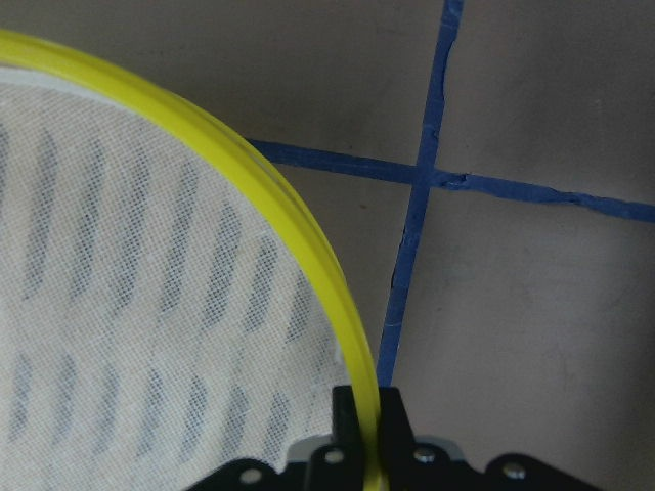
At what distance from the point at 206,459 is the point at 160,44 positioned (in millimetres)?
184

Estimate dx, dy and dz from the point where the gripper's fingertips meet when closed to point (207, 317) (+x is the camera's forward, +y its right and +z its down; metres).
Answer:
(0.000, -0.053, -0.033)

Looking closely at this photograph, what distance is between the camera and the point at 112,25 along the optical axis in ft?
0.725

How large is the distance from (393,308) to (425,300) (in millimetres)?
18

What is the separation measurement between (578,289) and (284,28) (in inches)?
8.54

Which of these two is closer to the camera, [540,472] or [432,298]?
[540,472]

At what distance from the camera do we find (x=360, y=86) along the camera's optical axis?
0.786ft

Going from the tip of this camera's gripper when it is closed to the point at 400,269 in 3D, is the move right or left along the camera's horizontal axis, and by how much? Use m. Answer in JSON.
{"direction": "right", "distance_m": 0.027}

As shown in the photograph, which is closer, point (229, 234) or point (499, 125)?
point (229, 234)

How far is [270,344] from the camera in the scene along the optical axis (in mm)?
159

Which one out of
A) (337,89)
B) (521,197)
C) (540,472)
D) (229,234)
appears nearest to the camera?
(540,472)

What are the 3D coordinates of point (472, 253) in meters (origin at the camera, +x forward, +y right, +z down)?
(0.264, 0.079, 0.004)

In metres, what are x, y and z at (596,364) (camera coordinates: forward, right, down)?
(0.287, 0.161, 0.072)

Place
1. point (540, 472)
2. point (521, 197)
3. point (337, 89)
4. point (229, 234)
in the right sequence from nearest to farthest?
point (540, 472) → point (229, 234) → point (337, 89) → point (521, 197)

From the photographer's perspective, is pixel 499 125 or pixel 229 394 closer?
pixel 229 394

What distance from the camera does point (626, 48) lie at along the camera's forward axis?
252mm

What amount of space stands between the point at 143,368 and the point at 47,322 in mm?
35

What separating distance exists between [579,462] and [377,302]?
173 millimetres

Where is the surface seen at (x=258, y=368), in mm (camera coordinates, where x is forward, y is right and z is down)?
(161, -24, 42)

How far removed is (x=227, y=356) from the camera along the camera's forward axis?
6.36 inches

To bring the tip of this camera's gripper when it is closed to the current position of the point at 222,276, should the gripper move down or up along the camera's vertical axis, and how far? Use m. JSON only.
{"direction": "up", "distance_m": 0.047}

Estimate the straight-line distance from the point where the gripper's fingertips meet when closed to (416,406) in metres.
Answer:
0.129

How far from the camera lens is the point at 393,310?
26.4cm

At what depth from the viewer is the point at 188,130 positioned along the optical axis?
0.343 feet

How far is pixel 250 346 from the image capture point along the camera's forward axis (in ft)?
0.526

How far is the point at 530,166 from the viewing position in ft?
0.847

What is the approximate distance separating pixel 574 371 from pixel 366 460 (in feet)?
0.675
